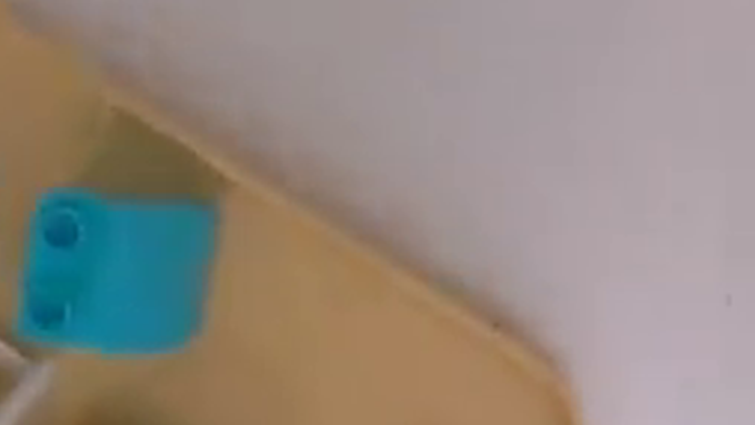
- How wide is the bright blue block, so I know how far to open the claw?
- 40 mm
